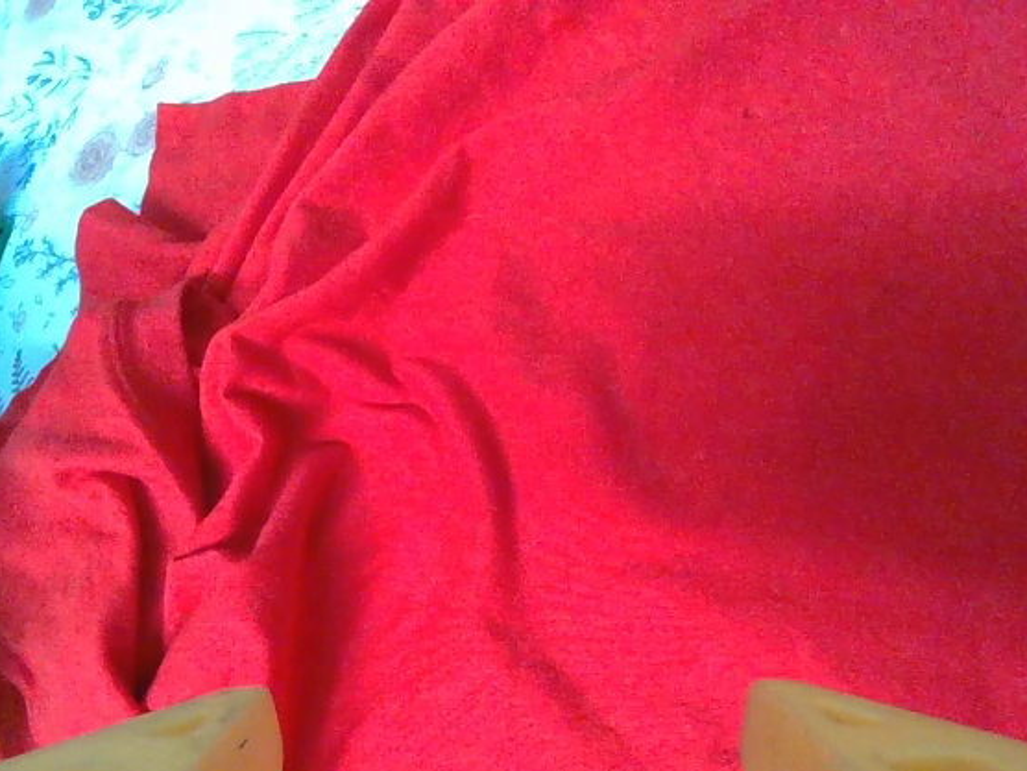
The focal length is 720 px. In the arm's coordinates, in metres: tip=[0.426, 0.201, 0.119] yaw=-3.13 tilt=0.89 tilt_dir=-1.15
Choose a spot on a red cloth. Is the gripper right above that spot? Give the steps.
Red cloth: pixel (564, 370)
Going straight down, the gripper lands at: (687, 713)
Gap right in the picture ≈ -0.027 m
Gap up in the picture ≈ 0.098 m
Picture right, in the arm's axes = (cos(yaw), sin(yaw)) = (cos(-3.13), sin(-3.13)) = (-1.000, -0.012)
Picture up, in the arm's axes = (-sin(yaw), cos(yaw)) = (0.012, -1.000)
Move = gap right · picture right + gap up · picture up = -0.027 · (-1.000, -0.012) + 0.098 · (0.012, -1.000) = (0.028, -0.098) m
Goal = tip + move = (0.426, 0.201) + (0.028, -0.098) = (0.454, 0.103) m
Distance to move = √(0.028² + (-0.098)²) = 0.102 m
Lined up (within 0.02 m)? 0.102 ≥ 0.02, so no
